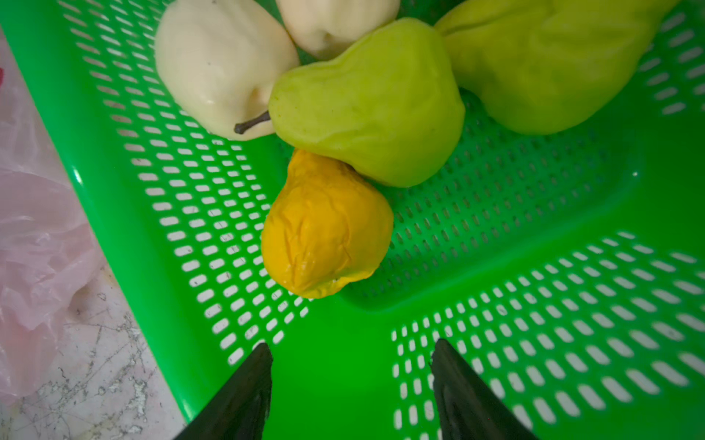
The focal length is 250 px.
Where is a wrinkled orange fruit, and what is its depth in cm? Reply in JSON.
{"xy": [325, 228], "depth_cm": 10.8}
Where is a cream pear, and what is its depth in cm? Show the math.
Location: (218, 65)
Edges: (155, 38), (274, 82)
Size in pixels = √((274 − 155)² + (82 − 38)²) = 127 px
Real size ≈ 5.9 cm
Distance = focal length × real size ÷ size in pixels = 250 × 5.9 ÷ 127 = 11.6 cm
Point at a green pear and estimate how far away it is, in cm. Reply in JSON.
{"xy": [374, 106], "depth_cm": 10.1}
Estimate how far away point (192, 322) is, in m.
0.104
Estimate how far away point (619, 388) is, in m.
0.099
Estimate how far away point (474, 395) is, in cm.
6.8
